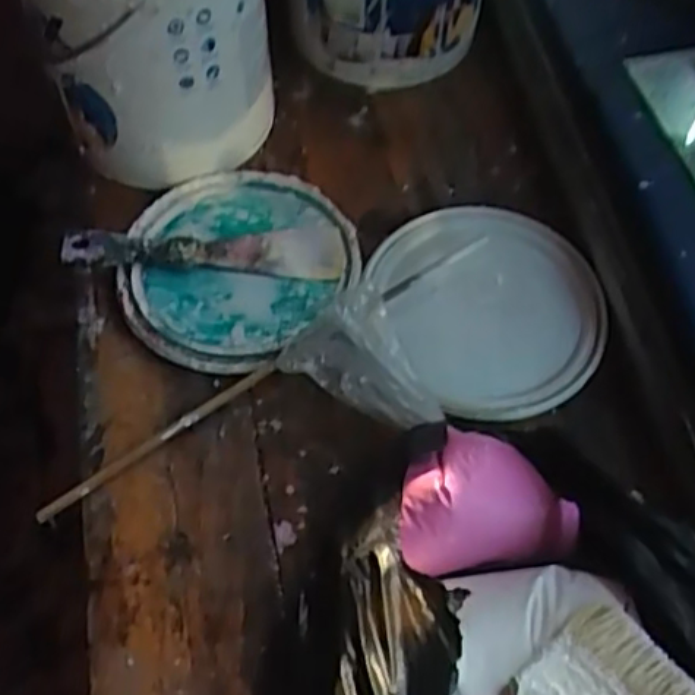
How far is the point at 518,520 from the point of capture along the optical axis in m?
0.491

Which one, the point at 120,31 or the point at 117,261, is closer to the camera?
the point at 120,31

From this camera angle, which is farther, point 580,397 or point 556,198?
point 556,198

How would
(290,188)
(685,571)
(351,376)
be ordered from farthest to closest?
(290,188) > (351,376) > (685,571)

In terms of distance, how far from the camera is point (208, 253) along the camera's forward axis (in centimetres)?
64.4

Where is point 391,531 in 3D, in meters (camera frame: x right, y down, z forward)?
(0.025, 0.104, 0.478)

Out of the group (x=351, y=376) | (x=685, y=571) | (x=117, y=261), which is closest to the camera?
(x=685, y=571)

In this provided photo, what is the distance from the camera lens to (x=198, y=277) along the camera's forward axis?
0.630 meters

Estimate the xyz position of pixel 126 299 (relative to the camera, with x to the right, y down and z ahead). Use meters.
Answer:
(-0.163, -0.036, 0.628)

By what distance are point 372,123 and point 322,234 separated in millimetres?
137

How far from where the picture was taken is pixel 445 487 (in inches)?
19.01

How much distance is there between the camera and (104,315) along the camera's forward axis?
0.640 metres

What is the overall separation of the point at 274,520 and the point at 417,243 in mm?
247

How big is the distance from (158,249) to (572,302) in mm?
309

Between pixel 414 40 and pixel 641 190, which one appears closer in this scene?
pixel 641 190

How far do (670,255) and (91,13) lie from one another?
426 millimetres

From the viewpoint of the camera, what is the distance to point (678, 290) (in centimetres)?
59.2

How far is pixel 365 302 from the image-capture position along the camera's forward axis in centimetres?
53.3

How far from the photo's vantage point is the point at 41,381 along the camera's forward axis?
1379 mm

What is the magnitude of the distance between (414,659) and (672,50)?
0.592 m

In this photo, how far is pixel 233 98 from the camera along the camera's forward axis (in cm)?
65.0

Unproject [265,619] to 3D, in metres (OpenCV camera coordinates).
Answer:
(-0.050, 0.167, 0.517)

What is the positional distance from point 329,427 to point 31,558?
2.950ft
